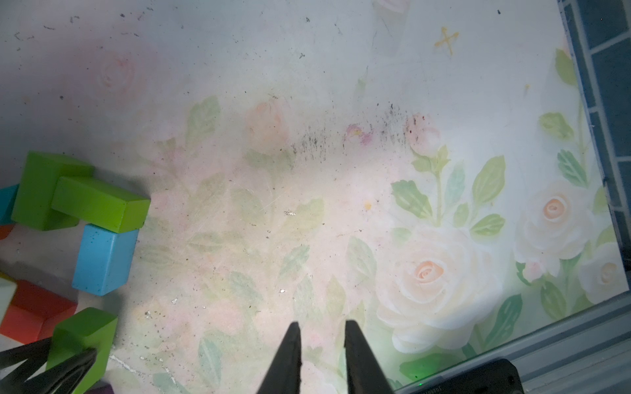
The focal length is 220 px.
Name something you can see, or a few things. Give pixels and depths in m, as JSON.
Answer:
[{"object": "tabletop", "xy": [239, 204], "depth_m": 0.232}]

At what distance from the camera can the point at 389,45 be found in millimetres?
225

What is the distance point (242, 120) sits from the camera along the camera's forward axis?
22.5cm

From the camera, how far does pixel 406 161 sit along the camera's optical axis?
0.769 ft

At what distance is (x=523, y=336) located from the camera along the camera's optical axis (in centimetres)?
25.7

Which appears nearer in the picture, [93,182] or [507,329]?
[93,182]

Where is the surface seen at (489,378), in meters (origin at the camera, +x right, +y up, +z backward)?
(0.186, -0.178, -0.238)

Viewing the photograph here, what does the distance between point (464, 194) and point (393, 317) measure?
0.485ft

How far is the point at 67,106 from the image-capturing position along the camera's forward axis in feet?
0.72

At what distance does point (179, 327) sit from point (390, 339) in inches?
9.18

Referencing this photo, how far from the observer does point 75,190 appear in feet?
0.65

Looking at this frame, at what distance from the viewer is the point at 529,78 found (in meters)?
0.23

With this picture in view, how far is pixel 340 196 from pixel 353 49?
5.49 inches

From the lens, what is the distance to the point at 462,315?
251mm

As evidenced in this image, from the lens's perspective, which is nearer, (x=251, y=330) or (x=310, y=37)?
(x=310, y=37)

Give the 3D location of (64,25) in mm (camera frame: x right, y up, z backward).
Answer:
(-242, 158, -214)

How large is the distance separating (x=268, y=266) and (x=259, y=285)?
0.02 meters

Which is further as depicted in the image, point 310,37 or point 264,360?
point 264,360
